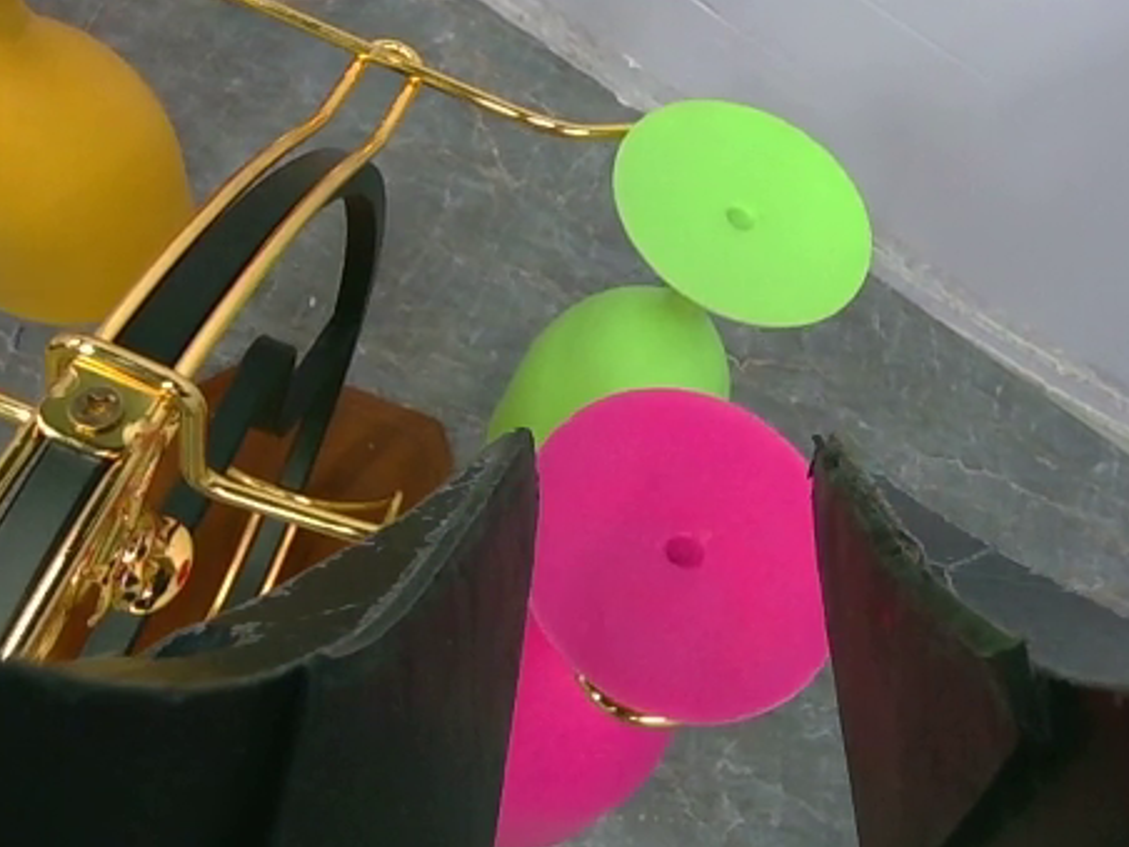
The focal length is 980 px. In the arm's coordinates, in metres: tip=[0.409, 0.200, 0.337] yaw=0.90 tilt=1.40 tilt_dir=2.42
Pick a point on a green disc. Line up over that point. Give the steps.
Green disc: pixel (738, 208)
Going straight down, the gripper lands at: (578, 571)
Offset right in the picture ~ 0.041 m
Offset up in the picture ~ 0.108 m
Picture right, in the arm's axes = (cos(yaw), sin(yaw)) = (cos(0.90), sin(0.90)) = (0.622, 0.783)
Picture up, in the arm's axes = (-sin(yaw), cos(yaw)) = (-0.783, 0.622)
Move = offset right * picture right + offset up * picture up = 0.041 * (0.622, 0.783) + 0.108 * (-0.783, 0.622) = (-0.059, 0.099) m
New position = tip + move = (0.409, 0.200) + (-0.059, 0.099) = (0.350, 0.299) m
Distance to move = sqrt((-0.059)**2 + 0.099**2) = 0.115 m
Lined up before moving (within 0.02 m)? 0.115 >= 0.02, so no
